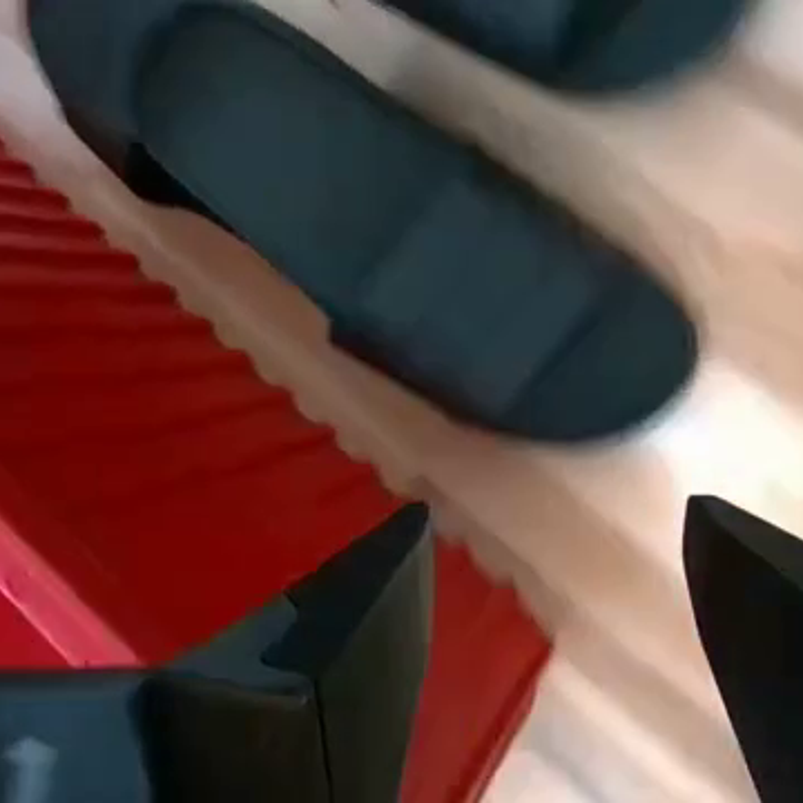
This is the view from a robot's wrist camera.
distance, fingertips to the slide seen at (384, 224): 19.9cm
